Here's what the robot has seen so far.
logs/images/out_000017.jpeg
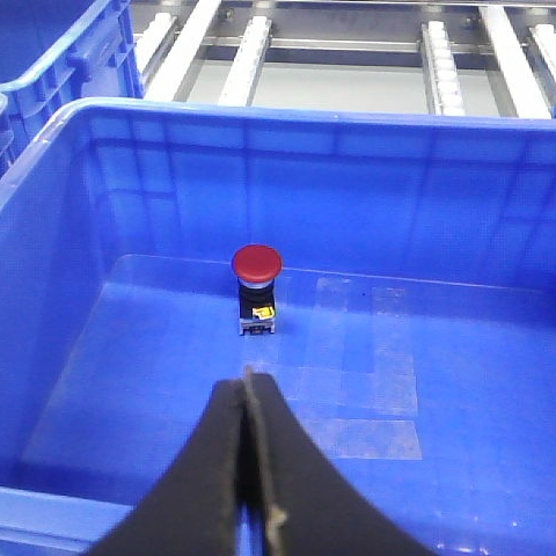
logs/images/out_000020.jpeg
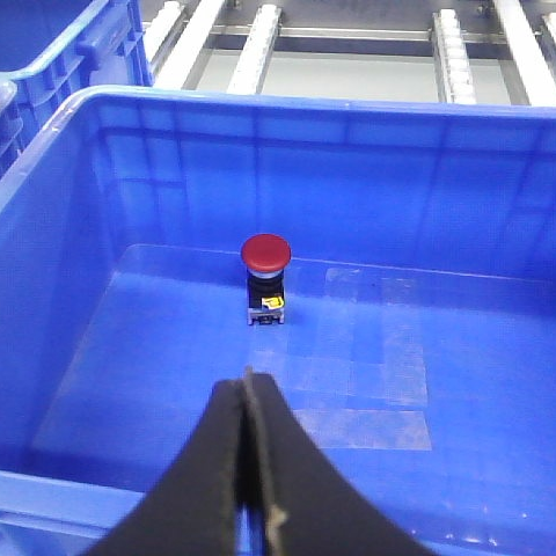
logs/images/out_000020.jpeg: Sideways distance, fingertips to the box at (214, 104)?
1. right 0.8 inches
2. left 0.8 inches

2

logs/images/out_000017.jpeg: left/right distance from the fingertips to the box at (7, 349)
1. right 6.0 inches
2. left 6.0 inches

2

